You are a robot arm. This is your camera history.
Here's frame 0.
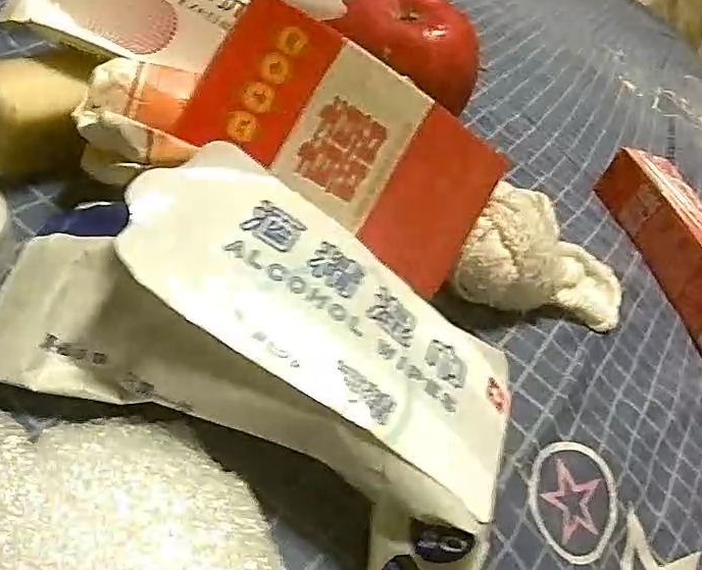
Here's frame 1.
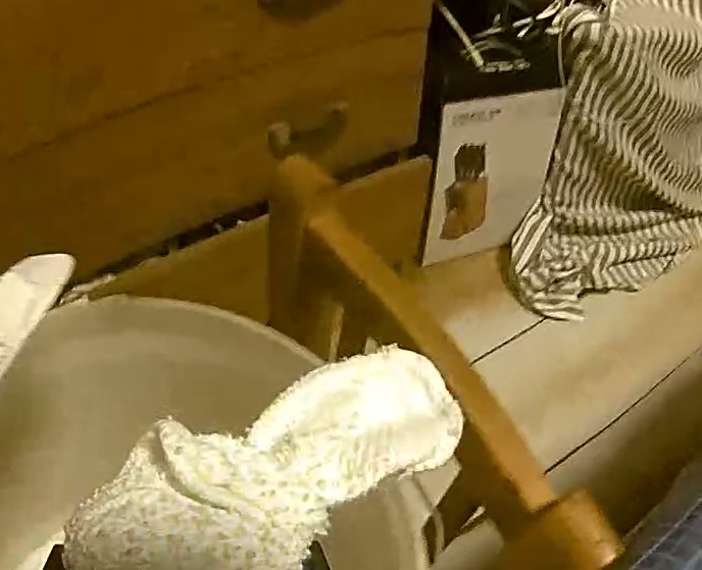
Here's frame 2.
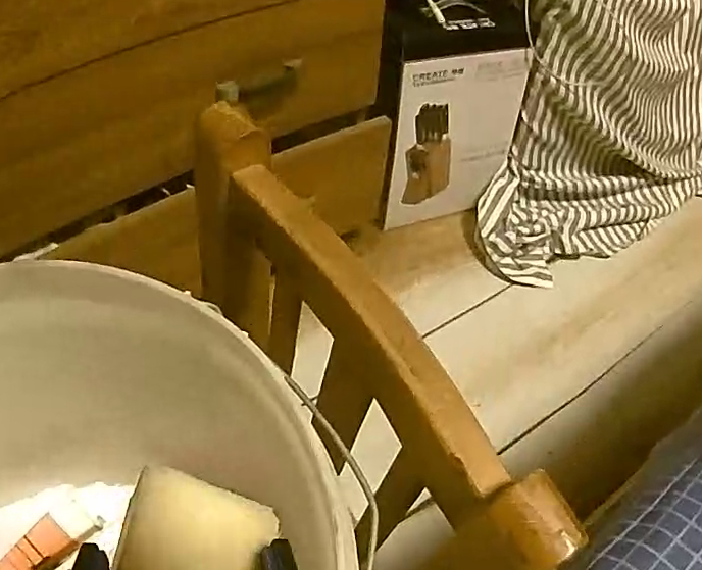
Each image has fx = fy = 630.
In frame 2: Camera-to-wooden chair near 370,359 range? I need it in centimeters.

23.3 centimetres

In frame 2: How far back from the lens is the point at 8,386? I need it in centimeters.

24.4 centimetres

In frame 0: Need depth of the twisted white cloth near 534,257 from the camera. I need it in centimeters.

22.5 centimetres

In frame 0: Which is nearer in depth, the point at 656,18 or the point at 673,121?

the point at 673,121

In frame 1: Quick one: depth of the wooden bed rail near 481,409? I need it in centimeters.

24.8 centimetres

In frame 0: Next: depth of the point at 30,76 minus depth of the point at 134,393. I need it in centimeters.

6.2 centimetres

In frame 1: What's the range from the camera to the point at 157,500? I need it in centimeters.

9.8 centimetres

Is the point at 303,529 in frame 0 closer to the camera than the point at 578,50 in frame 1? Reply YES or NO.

YES

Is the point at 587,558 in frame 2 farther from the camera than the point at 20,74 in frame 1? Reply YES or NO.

NO

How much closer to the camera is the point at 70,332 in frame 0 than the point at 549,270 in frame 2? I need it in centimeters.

79.1 centimetres

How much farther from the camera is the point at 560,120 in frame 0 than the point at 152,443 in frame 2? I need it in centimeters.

12.7 centimetres

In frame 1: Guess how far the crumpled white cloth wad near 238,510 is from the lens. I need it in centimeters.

10.1 centimetres

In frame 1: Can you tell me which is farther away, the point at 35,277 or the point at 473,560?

the point at 473,560

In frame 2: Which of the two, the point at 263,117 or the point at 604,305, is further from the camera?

the point at 604,305

